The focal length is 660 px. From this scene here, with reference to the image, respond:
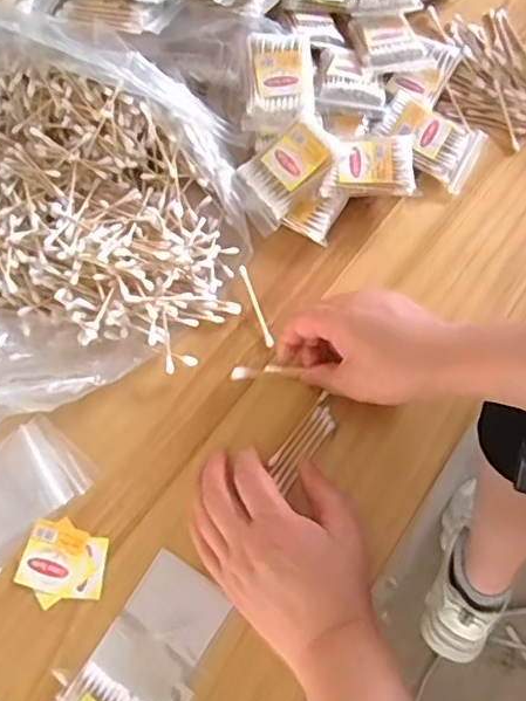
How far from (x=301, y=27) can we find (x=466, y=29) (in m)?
0.161

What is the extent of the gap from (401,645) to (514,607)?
0.163 metres

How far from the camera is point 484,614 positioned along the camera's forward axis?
773mm

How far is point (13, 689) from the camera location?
437 millimetres

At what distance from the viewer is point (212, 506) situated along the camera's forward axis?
43.2 centimetres

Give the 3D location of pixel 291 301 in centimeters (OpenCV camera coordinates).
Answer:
(2.3, -4.0, 52.3)

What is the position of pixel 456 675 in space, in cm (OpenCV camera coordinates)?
(25.4, 42.6, 87.8)

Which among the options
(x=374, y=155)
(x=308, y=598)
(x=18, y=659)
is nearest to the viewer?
(x=308, y=598)

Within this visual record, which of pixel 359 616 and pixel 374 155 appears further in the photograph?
pixel 374 155

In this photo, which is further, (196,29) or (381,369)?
(196,29)

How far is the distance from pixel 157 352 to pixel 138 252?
0.078 m

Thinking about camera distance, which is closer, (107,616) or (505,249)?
(107,616)

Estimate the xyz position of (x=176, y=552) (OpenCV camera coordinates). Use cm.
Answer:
(-5.9, 13.9, 46.5)

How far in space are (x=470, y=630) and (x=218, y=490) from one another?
1.655 feet

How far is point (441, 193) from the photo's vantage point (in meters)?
0.546

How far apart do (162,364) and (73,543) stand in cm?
13.8

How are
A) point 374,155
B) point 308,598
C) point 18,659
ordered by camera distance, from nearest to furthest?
point 308,598, point 18,659, point 374,155

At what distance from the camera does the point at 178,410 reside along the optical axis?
495 mm

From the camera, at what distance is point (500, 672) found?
87.1cm

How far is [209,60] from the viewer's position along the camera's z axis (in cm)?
55.3

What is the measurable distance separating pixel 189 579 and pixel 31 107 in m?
0.408

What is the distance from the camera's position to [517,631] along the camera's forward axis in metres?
0.892

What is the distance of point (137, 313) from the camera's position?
1.641 ft
